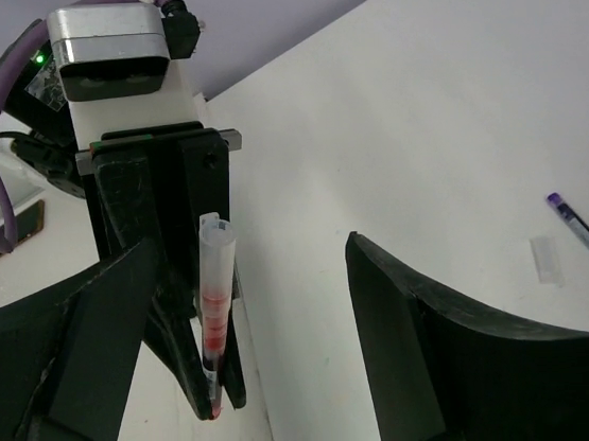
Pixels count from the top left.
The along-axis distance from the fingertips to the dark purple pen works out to 114 mm.
